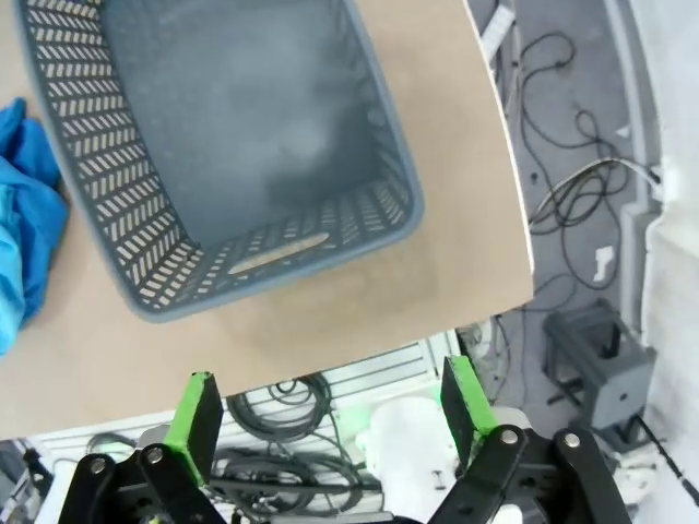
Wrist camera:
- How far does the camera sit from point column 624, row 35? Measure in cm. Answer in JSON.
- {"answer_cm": 98}
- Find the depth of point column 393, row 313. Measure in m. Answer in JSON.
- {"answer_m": 0.41}
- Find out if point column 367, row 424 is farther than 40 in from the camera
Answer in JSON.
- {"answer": false}
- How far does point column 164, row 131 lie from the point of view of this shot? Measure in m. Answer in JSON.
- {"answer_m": 0.32}
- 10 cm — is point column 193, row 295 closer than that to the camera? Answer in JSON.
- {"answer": false}
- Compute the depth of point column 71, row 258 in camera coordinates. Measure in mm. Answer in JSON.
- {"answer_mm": 374}
